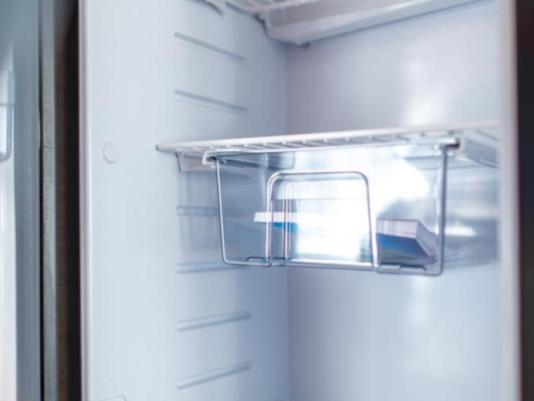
How long is the wire shelf at [420, 136], as best you can tell (m)? Answer in JSON.
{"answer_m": 0.360}
